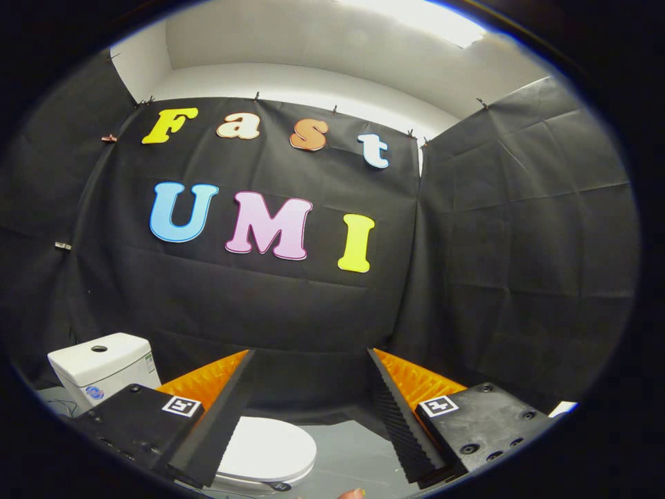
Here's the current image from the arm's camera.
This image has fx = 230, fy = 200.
> i need the depth for the spot at <369, 421>
[A] 98.3 centimetres [B] 163.6 centimetres
A
> i need the depth for the spot at <224, 273>
[A] 87.6 centimetres [B] 18.3 centimetres [C] 40.0 centimetres
A
> i need the depth for the spot at <217, 206>
[A] 91.2 centimetres [B] 44.8 centimetres
A
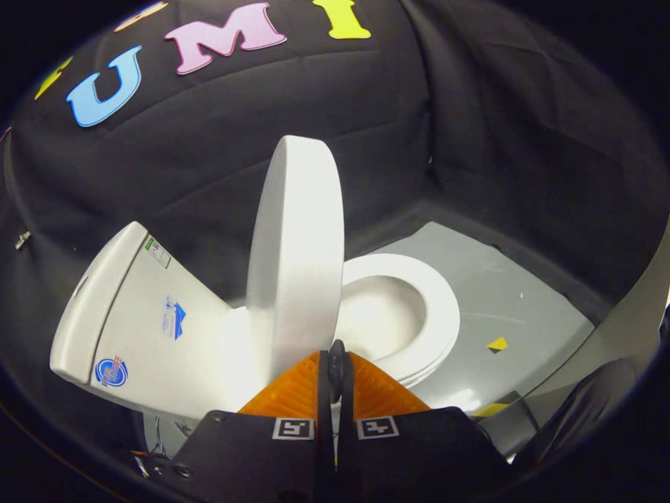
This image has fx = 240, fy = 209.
> i need the depth for the spot at <144, 322>
[A] 12.5 centimetres [B] 26.5 centimetres
B
> i need the depth for the spot at <207, 220>
[A] 150.7 centimetres [B] 41.1 centimetres [C] 21.5 centimetres [D] 78.7 centimetres
D
> i need the depth for the spot at <408, 180>
[A] 208.0 centimetres [B] 416.7 centimetres [C] 103.8 centimetres
C
